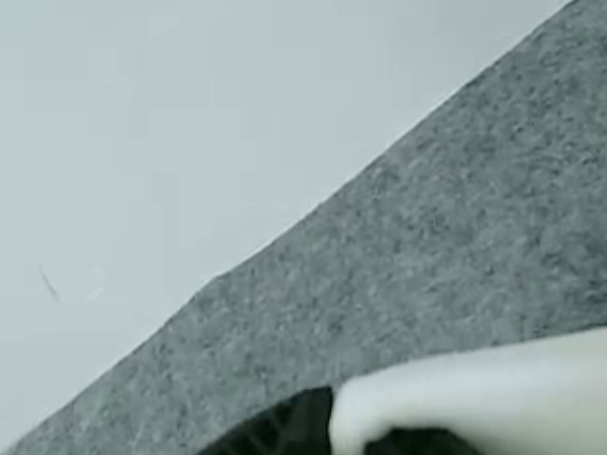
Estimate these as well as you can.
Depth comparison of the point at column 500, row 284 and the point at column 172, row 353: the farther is the point at column 172, row 353.
